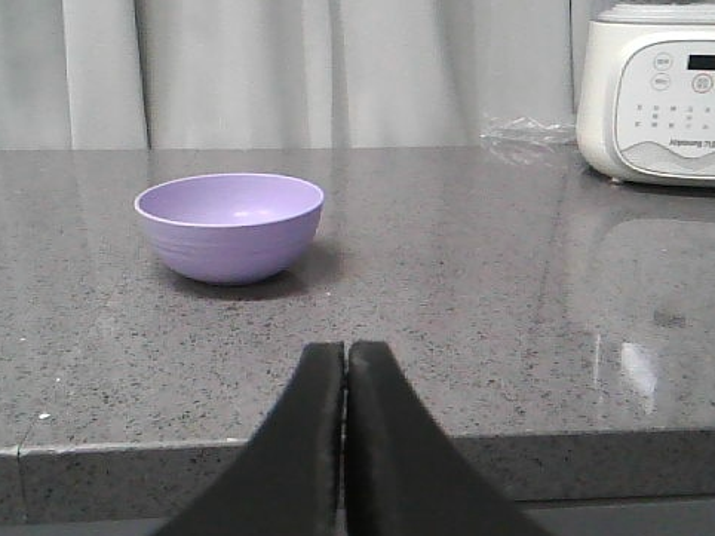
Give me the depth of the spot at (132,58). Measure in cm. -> Approx. 88.8cm.
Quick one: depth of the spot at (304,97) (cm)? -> Approx. 94.1cm.
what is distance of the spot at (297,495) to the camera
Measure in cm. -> Approx. 7.7cm.
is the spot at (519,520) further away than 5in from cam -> No.
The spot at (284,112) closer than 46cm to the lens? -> No.
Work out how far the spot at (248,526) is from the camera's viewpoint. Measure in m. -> Approx. 0.071m.
